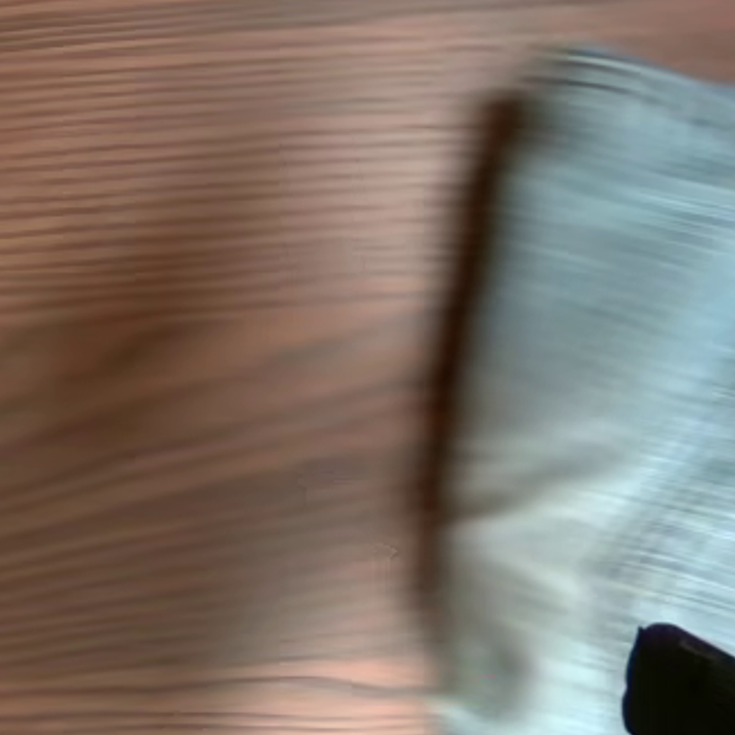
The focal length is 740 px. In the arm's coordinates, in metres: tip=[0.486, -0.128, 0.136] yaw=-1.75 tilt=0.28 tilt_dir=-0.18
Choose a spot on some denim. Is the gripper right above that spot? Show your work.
Denim: pixel (727, 445)
Where the gripper would land: (280, 419)
Gap right in the picture: about 0.144 m
Gap up in the picture: about -0.006 m
Picture right, in the arm's axes = (cos(yaw), sin(yaw)) = (cos(-1.75), sin(-1.75)) = (-0.178, -0.984)
Picture up, in the arm's axes = (-sin(yaw), cos(yaw)) = (0.984, -0.178)
Move = gap right * picture right + gap up * picture up = 0.144 * (-0.178, -0.984) + (-0.006) * (0.984, -0.178) = (-0.032, -0.141) m
Target = tip + move = (0.486, -0.128) + (-0.032, -0.141) = (0.454, -0.269) m
Length of the move = sqrt((-0.032)^2 + (-0.141)^2) = 0.145 m
Lined up (within 0.02 m)? 0.145 >= 0.02, so no
